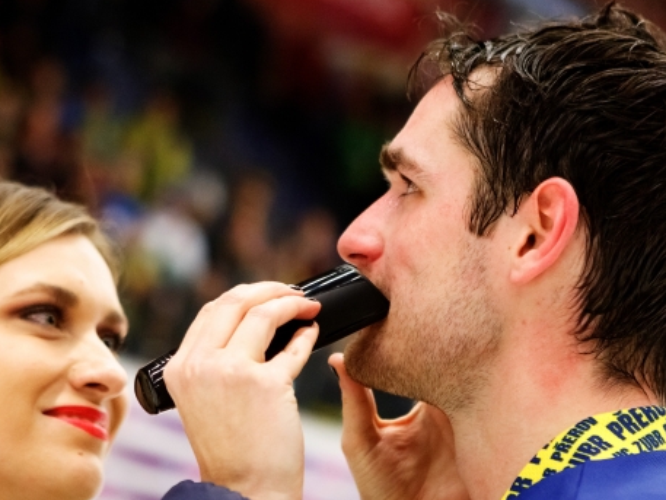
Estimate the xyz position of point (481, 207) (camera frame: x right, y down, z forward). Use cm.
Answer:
(18, -5, 143)

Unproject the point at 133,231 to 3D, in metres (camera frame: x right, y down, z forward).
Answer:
(-1.24, -0.12, 7.19)

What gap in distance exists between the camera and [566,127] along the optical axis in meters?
1.41

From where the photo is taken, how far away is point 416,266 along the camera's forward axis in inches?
56.6

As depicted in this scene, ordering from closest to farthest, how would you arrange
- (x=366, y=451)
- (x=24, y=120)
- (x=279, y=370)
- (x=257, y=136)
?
(x=279, y=370)
(x=366, y=451)
(x=24, y=120)
(x=257, y=136)

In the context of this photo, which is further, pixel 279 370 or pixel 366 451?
pixel 366 451

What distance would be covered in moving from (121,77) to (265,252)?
5.56ft

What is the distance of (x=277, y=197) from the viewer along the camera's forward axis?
32.3 ft

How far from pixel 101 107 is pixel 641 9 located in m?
3.47

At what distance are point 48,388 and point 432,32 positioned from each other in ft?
27.0

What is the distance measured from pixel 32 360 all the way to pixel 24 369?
0.06ft

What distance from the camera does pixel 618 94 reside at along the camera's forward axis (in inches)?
56.0

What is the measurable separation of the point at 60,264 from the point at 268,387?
2.18 feet

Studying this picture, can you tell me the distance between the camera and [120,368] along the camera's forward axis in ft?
5.91

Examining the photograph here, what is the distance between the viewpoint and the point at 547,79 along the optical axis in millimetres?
1445

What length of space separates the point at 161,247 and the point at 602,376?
6090mm

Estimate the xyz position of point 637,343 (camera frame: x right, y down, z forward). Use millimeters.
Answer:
(358, 111, 1415)

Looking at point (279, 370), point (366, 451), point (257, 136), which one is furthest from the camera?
point (257, 136)

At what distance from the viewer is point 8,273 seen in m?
1.77

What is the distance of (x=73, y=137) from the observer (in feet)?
24.0

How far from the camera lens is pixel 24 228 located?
1.83m

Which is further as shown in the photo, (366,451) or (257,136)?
(257,136)

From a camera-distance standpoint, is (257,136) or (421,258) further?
(257,136)
